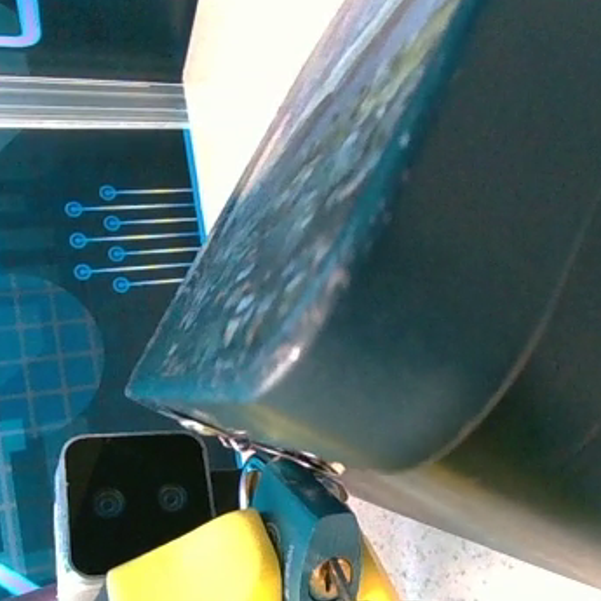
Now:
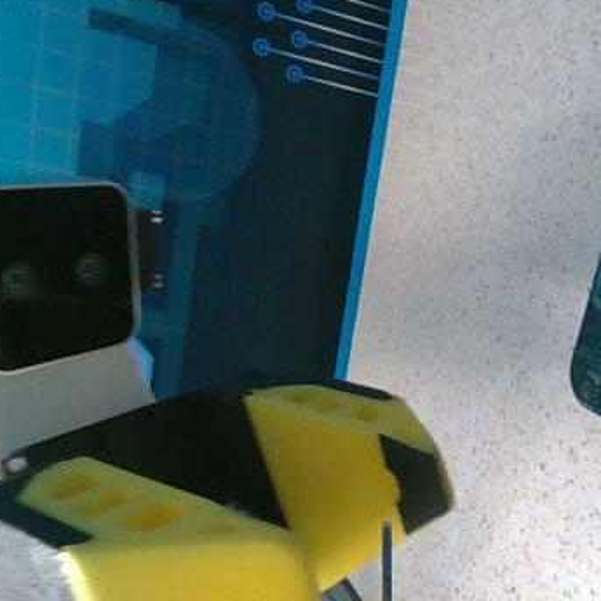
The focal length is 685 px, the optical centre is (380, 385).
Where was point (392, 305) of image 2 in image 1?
hidden
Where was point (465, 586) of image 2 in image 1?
out of view
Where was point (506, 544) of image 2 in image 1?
out of view
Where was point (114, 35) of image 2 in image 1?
out of view
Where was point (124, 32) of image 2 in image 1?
out of view
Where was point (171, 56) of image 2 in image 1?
out of view
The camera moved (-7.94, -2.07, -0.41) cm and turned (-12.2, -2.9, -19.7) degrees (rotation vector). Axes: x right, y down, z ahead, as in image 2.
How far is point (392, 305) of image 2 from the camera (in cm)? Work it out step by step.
Match in image 1: hidden, so can't triangulate
Depth: about 62.9 cm
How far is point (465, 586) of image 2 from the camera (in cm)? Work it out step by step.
Match in image 1: out of view, so can't triangulate
Depth: about 44.3 cm
